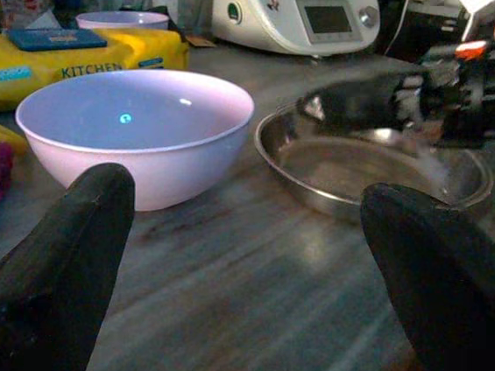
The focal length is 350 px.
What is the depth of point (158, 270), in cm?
18.0
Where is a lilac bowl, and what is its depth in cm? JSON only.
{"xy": [135, 128], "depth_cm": 26.3}
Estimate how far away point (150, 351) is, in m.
0.143
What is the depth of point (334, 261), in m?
0.192
